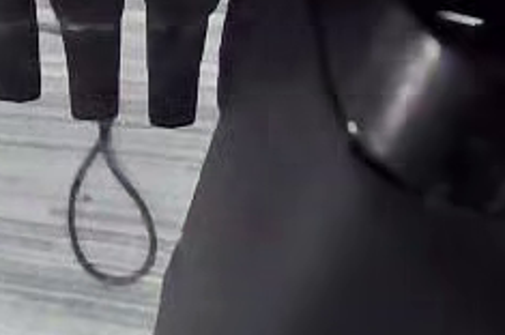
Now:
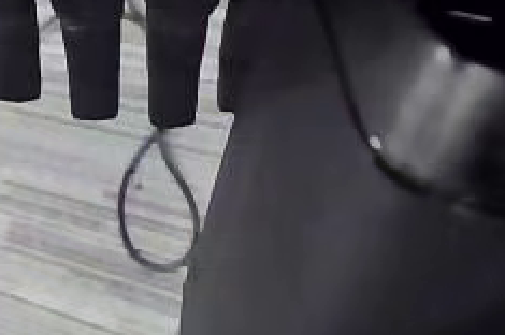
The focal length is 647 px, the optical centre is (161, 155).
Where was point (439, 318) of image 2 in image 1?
on the gripper
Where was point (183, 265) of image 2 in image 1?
[145, 273]
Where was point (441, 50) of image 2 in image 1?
moved
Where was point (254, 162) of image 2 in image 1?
on the gripper
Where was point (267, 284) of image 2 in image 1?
on the gripper
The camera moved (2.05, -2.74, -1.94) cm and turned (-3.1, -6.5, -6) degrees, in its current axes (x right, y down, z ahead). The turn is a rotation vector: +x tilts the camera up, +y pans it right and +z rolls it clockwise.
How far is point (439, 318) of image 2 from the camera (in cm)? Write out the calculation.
In image 1: it moves with the camera, so can't triangulate
Depth by eye: about 6.7 cm
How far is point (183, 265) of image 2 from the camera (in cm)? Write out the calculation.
In image 1: (145, 273)
Lens distortion: small
With the camera's turn undone = (145, 273) rotated by (3.1, 6.5, 6) degrees = (208, 239)
Parallax in y = 239 - 265 = -26 px
Pixels from centre = 239 - 155 = 84 px
Depth = (focal length * move down - pixels from centre * move ahead) / parallax = (647 * (-2.74) - 84 * (-1.94)) / (-26) = (-1772.78 - (-162.96)) / (-26) = -1609.82 / (-26) = 61.9 cm
